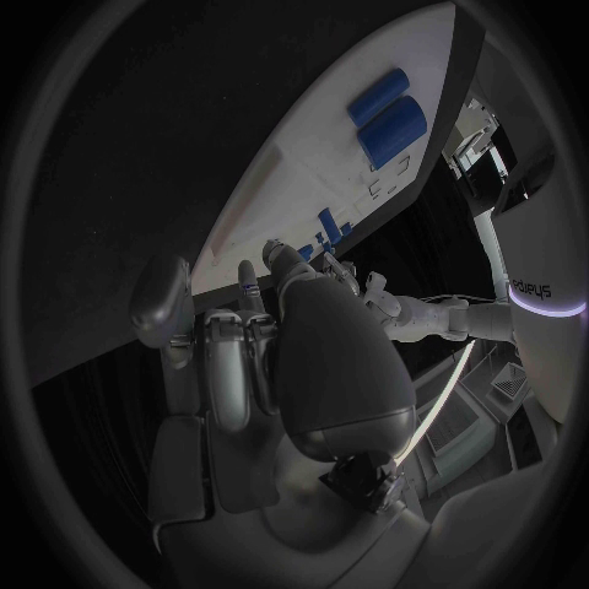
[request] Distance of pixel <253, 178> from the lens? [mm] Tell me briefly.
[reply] It's about 100 millimetres away.
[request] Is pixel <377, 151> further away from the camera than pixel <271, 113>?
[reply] yep
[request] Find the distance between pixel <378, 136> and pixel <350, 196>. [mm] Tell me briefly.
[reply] Just about 130 millimetres.
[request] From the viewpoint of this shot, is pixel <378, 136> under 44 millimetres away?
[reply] nope
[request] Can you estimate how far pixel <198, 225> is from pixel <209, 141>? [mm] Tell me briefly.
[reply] They're about 62 millimetres apart.
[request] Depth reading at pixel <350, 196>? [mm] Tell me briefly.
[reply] Close to 226 millimetres.
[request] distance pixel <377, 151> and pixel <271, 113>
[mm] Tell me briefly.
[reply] Looks like 86 millimetres.
